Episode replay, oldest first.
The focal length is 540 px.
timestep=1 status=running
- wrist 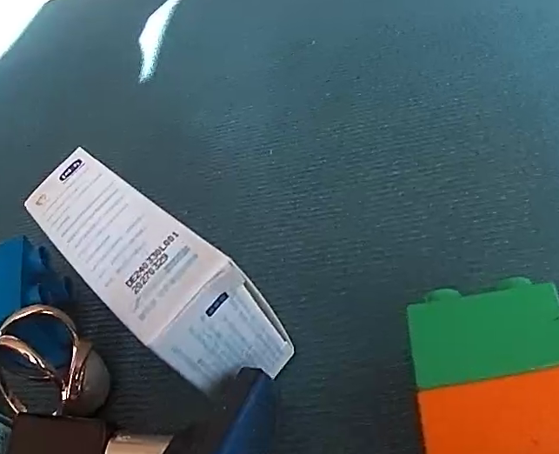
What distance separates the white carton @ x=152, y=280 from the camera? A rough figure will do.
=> 11 centimetres
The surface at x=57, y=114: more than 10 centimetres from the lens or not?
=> yes
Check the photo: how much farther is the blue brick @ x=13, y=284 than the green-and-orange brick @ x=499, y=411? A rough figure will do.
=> 6 centimetres
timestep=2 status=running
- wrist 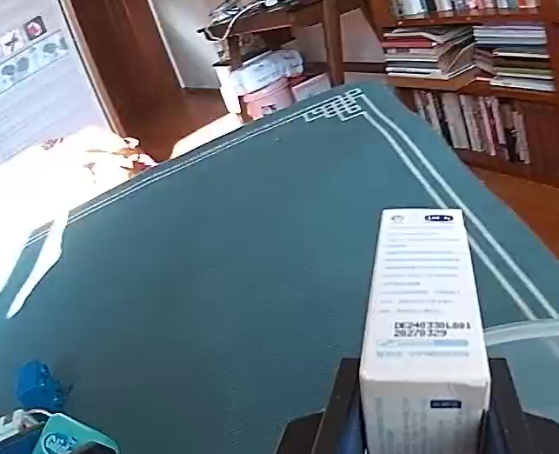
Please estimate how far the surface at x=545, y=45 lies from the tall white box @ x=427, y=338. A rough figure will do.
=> 152 centimetres
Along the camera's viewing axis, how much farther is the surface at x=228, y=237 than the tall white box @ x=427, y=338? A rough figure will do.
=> 34 centimetres
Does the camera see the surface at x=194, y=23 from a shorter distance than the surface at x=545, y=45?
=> no
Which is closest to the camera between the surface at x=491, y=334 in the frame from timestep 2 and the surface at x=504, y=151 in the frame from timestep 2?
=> the surface at x=491, y=334 in the frame from timestep 2
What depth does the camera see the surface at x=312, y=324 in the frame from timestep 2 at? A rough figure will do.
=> 31 centimetres
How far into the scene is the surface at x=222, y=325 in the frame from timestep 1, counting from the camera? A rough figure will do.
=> 11 centimetres
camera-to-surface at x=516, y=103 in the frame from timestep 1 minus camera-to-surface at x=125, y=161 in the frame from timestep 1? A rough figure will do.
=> -4 centimetres
